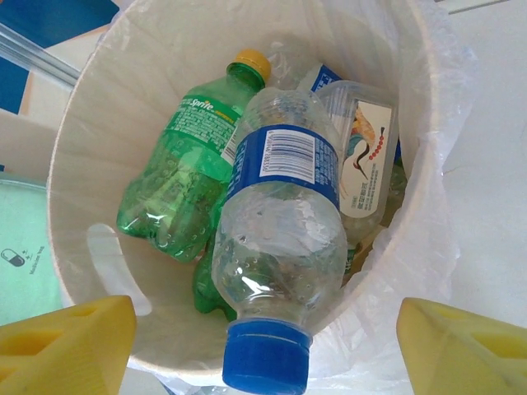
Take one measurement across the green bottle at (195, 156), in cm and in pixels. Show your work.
Real size ~ 15.9 cm
Opposite edges: (153, 243), (249, 49)
Size in the image = sqrt((249 - 153)**2 + (243 - 49)**2) = 216 px
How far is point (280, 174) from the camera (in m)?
0.145
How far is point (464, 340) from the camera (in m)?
0.067
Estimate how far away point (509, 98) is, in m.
0.379
